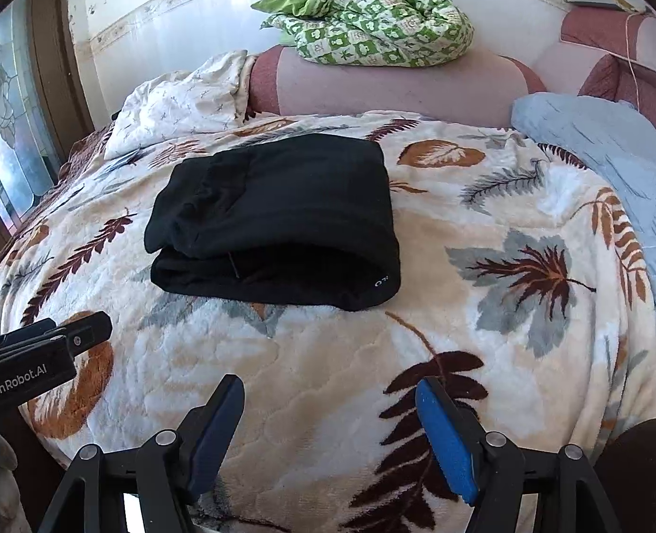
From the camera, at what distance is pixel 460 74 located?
51.9 centimetres

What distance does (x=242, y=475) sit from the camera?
0.369 ft

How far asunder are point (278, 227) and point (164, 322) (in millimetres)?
111

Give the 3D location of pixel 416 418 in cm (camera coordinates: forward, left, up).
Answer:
(12.8, -4.5, -7.6)

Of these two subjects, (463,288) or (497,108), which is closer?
(463,288)

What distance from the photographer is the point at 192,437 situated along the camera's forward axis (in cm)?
6.9

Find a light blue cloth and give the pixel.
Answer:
(618, 174)

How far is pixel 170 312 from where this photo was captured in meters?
0.187

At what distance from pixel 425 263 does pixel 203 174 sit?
19.2 centimetres

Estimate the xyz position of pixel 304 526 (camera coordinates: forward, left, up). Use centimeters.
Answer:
(9.6, 1.1, -12.0)

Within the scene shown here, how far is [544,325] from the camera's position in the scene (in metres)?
0.159

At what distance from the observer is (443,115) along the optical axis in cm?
57.9

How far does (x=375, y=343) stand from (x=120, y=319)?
192 millimetres

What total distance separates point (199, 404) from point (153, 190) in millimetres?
356

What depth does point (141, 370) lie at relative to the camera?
0.506ft

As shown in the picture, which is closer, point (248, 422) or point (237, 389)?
point (237, 389)

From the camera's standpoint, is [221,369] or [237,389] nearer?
[237,389]

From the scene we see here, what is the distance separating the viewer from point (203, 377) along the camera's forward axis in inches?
5.93
